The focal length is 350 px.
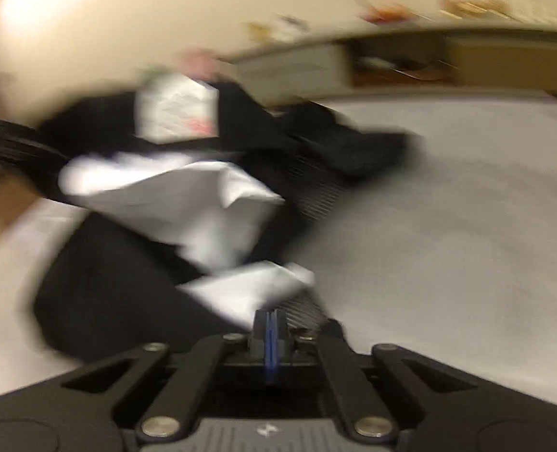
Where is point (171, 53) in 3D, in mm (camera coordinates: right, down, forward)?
(-742, -1232, 2244)

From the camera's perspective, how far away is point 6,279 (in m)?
0.414

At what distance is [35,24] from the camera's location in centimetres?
257.5

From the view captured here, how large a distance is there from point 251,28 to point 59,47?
7.071 feet

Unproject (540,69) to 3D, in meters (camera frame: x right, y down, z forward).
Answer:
(1.052, -0.631, 1.042)

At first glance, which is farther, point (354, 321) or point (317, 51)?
point (317, 51)

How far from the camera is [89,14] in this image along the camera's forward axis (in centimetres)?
228.0

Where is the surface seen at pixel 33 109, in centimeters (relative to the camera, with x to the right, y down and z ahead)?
(-301.0, -147.9, 349.7)

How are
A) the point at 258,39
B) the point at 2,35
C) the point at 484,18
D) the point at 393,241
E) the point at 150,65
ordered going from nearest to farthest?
the point at 393,241 < the point at 484,18 < the point at 258,39 < the point at 150,65 < the point at 2,35

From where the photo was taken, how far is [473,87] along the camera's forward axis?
4.094ft

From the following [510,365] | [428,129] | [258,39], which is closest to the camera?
[510,365]

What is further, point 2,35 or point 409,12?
point 2,35

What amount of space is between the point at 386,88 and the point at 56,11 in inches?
117.39

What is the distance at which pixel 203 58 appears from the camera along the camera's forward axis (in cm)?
213.7

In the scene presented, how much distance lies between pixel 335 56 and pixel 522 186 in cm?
140.8

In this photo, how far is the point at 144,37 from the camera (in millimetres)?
2245

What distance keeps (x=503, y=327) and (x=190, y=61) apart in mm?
2447

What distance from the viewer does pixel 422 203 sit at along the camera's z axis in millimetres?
286

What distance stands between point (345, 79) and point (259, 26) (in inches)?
28.74

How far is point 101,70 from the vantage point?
2.625 metres

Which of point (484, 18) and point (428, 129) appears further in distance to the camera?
point (484, 18)

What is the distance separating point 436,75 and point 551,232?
1409mm

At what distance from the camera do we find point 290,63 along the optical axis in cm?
158.9
